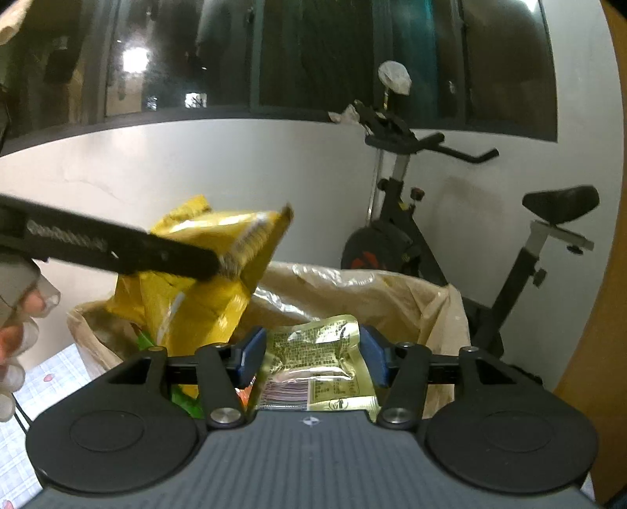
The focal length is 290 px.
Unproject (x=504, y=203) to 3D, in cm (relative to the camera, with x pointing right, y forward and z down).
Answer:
(73.1, 90.8, -20.6)

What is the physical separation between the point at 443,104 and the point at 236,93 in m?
1.00

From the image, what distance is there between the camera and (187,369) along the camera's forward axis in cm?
8.2

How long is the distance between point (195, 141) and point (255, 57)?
1.714 ft

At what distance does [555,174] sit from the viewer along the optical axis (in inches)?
27.50

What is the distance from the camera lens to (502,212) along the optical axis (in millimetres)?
926

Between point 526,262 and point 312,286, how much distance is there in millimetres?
696

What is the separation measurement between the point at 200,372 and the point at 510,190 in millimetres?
1147

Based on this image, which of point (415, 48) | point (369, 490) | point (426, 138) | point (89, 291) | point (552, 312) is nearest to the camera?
point (369, 490)

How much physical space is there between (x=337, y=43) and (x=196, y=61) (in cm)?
76.4

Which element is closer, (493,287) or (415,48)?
(493,287)

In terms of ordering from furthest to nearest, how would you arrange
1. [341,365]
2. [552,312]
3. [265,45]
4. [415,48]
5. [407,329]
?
[415,48]
[265,45]
[552,312]
[407,329]
[341,365]

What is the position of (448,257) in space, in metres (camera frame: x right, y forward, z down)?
(0.618, 1.202, -0.006)

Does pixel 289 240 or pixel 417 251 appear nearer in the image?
pixel 417 251

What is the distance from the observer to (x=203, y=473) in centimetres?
3.8

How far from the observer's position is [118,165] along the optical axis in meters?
0.88

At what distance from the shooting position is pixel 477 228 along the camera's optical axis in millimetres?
1042

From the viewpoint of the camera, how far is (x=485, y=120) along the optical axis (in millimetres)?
993

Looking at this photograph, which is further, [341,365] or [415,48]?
[415,48]

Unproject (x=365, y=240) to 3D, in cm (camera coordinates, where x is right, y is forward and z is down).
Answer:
(23.6, 123.7, -7.9)

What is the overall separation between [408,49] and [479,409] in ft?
6.10

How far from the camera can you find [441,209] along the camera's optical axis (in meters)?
1.20

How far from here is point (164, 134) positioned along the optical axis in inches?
36.80
